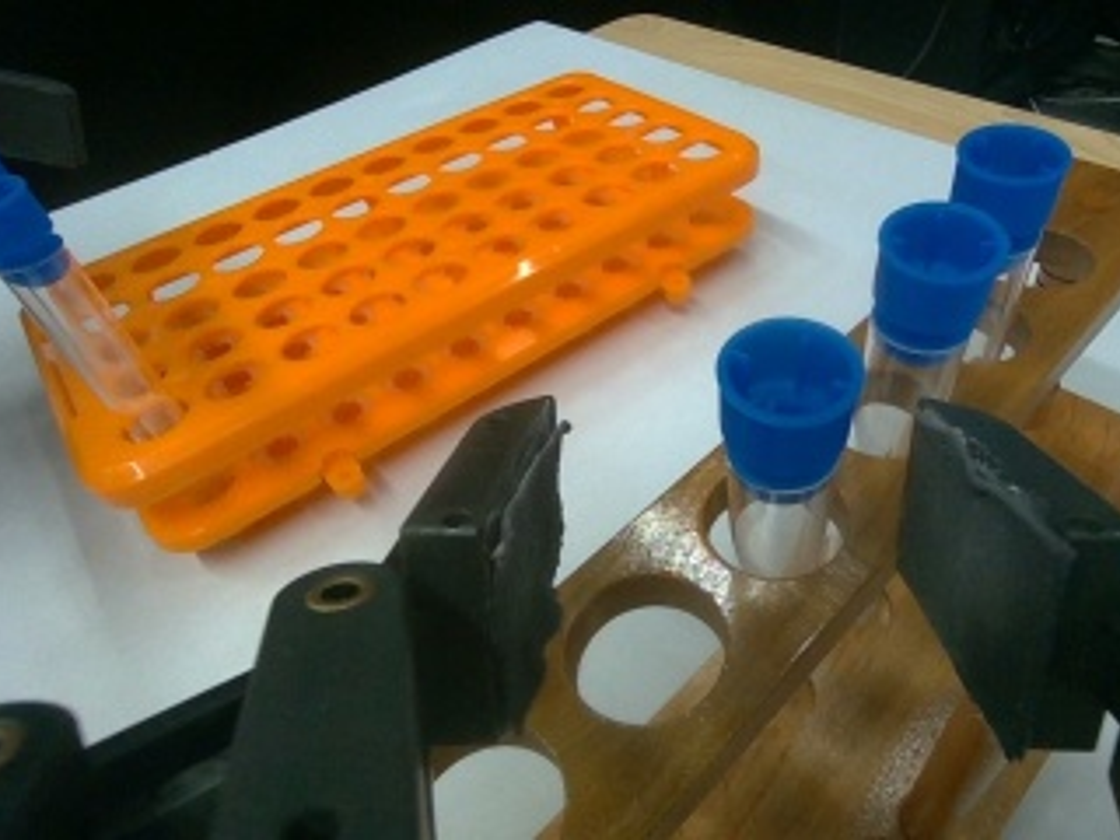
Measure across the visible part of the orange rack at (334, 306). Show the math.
Actual span ≈ 23.5 cm
Edge pixels: (69, 441), (757, 163)
Span in pixels = √((757 - 69)² + (441 - 163)²) = 742 px
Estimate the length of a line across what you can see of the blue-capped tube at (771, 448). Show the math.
Actual span ≈ 1.1 cm
Edge pixels: (726, 448), (841, 448)
Span in pixels = 841 - 726 = 115 px
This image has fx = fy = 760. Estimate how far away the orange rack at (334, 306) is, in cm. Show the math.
Distance = focal length · actual span / span in pixels = 760 · 23.5 / 742 = 24.1 cm
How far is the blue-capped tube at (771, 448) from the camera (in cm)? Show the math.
Distance = focal length · actual span / span in pixels = 760 · 1.1 / 115 = 7.3 cm
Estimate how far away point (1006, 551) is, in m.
0.07
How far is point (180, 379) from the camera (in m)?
0.22
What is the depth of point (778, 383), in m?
0.08
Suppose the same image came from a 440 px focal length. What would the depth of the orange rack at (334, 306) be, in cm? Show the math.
Distance = focal length · actual span / span in pixels = 440 · 23.5 / 742 = 13.9 cm
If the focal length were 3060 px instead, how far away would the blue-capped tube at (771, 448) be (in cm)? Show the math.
Distance = focal length · actual span / span in pixels = 3060 · 1.1 / 115 = 29.3 cm
